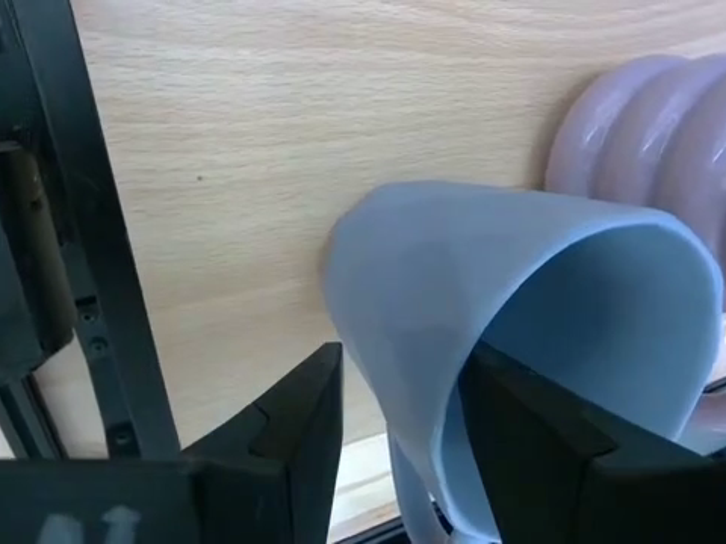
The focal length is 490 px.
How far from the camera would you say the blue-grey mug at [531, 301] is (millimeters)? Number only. 165
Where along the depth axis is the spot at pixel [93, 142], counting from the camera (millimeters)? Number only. 113
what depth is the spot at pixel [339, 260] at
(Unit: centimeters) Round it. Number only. 16
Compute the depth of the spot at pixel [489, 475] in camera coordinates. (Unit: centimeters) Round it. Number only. 9
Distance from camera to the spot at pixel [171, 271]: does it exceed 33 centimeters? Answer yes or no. no
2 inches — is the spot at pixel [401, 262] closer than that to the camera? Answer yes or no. no
